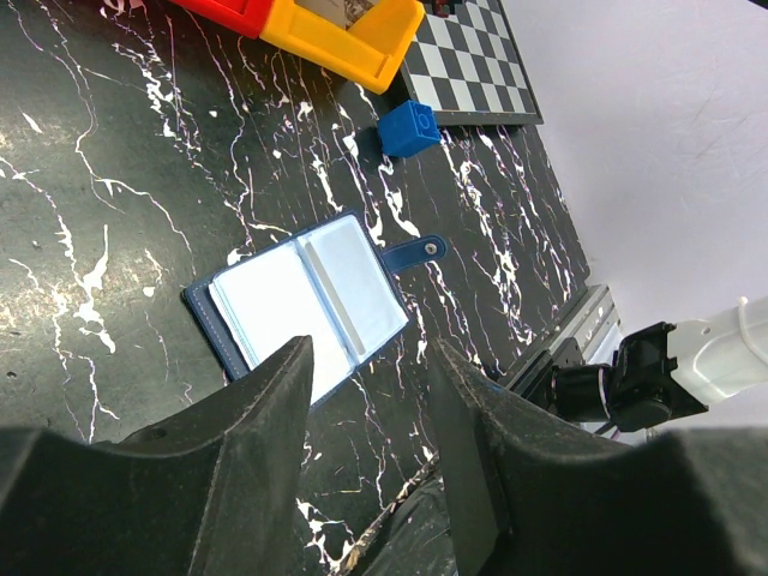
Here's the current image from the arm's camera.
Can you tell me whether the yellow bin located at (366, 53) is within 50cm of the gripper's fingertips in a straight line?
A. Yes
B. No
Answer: A.
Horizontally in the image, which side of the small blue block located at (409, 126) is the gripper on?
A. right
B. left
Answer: B.
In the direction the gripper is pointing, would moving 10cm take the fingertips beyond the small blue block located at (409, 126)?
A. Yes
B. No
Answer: B.
